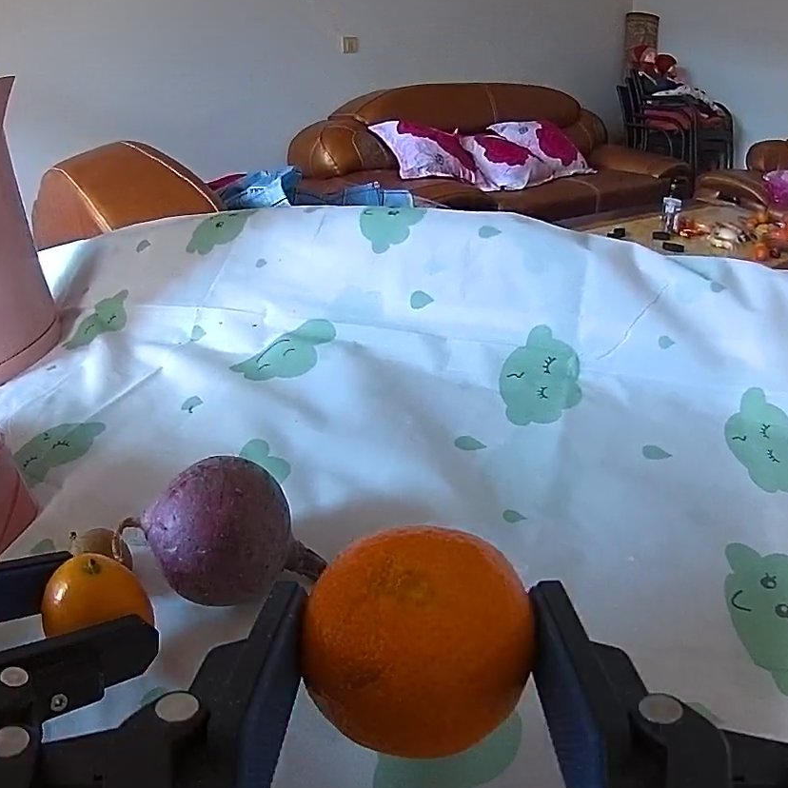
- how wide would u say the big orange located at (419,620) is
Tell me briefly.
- Approximately 4.3 centimeters.
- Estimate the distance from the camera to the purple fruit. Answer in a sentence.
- The depth is 17.0 centimeters.
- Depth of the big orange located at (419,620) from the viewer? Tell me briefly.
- 9.7 centimeters or so.
